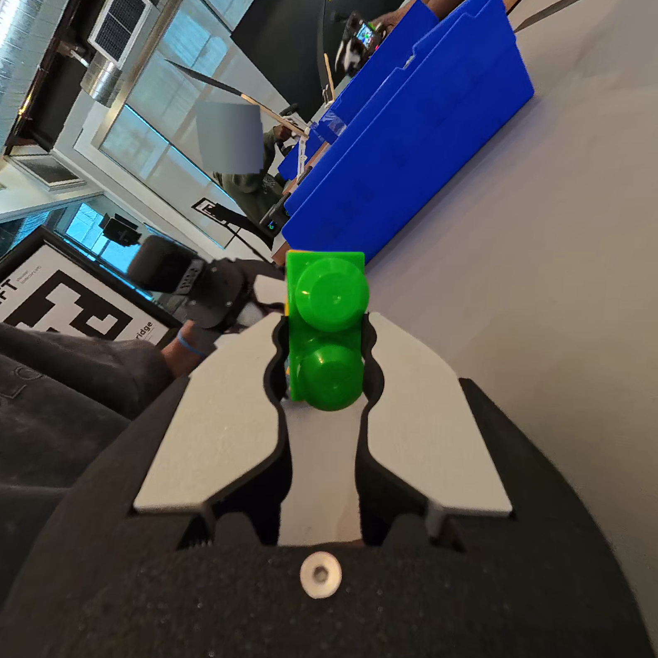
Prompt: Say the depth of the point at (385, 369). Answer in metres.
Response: That's 0.096m.

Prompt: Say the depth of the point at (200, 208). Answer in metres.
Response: That's 2.829m.

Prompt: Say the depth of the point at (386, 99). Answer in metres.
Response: That's 0.498m.

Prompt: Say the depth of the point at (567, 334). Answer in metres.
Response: That's 0.158m.

